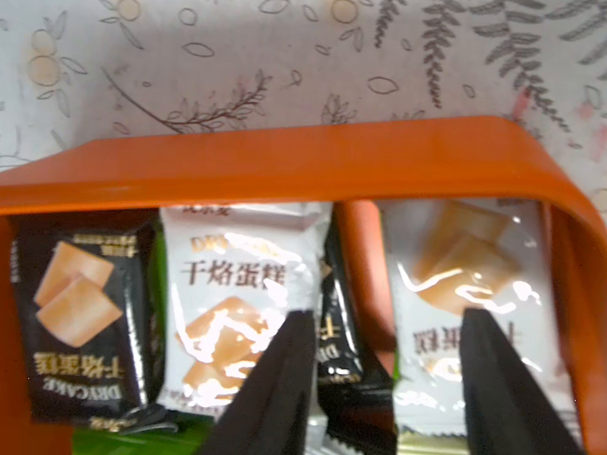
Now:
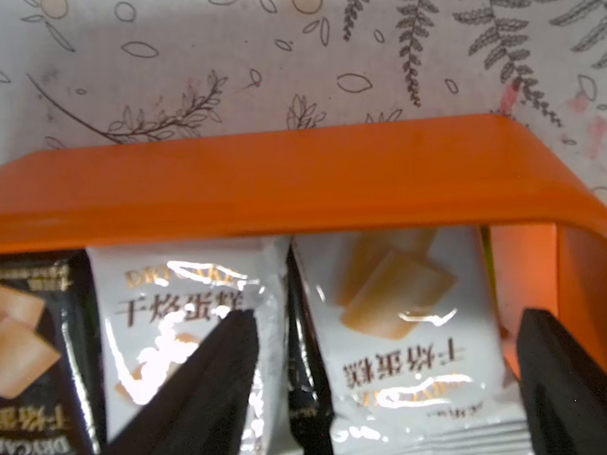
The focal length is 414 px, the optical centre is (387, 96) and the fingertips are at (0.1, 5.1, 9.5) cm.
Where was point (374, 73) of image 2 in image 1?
[400, 77]
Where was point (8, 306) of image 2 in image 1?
[82, 267]
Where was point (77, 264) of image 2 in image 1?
[145, 233]
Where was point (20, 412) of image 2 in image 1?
[83, 360]
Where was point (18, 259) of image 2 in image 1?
[97, 223]
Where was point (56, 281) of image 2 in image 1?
[124, 249]
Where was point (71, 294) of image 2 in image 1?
[136, 260]
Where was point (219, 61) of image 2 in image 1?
[266, 61]
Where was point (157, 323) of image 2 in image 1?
[213, 285]
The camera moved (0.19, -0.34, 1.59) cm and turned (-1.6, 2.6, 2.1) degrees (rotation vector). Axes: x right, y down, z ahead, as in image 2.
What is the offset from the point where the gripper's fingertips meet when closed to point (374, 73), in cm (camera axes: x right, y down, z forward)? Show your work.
In image 1: (400, 77)
Lens distortion: small
With the camera's turn undone = (400, 77) rotated by (1.6, -2.6, -2.1) degrees = (380, 65)
Shift in y = 65 − 73 = -8 px, too small to triangulate
Depth ≈ 12.5 cm
Right of the camera = (x − centre x) × depth ÷ focal length = (374 − 387) × 12.5 ÷ 414 = -0.4 cm
Down from the camera = (y − centre y) × depth ÷ focal length = (73 − 96) × 12.5 ÷ 414 = -0.7 cm
Offset = (right, down, depth) − fingertips = (-0.4, -0.7, 12.5) − (0.1, 5.1, 9.5) = (-0.5, -5.8, 3.0) cm
Would closing now pinch that exact spot? no
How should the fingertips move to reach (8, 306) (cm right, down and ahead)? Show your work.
In image 1: (82, 267)
Lens distortion: small
With the camera's turn undone = (82, 267) rotated by (1.6, -2.6, -2.1) degrees = (62, 271)
Shift in x = 62 − 8 = 54 px
Pixels from centre = 62 − 387 = -325 px
Depth = (focal length × move right − pixels from centre × move ahead) ÷ shift = (414 × 0.19 − (-325) × 1.59) ÷ 54 = (78.66 − (-516.75)) ÷ 54 = 595.41 ÷ 54 = 11.0 cm
Right of the camera ≈ -10.1 cm
Down from the camera ≈ 5.2 cm
Offset = (right, down, depth) − fingertips = (-10.1, 5.2, 11.0) − (0.1, 5.1, 9.5) = (-10.2, 0.1, 1.5) cm
Would closing now pinch that exact spot? no
